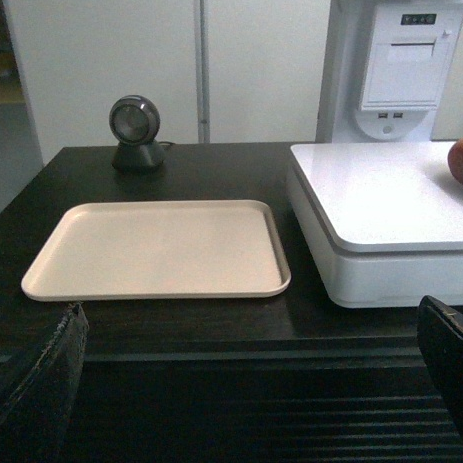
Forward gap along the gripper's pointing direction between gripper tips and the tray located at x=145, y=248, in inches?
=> 14.4 inches.
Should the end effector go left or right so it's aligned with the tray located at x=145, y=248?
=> Left.
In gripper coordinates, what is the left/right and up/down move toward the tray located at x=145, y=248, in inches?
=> 3.8 inches to the left / 8.5 inches down.
